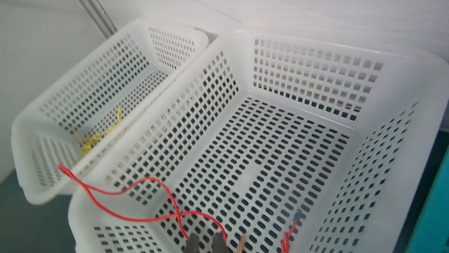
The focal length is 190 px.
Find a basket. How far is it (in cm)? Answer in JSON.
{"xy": [133, 67], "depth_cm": 48.4}
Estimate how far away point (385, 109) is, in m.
0.225
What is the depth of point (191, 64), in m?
0.295
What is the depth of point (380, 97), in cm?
23.0
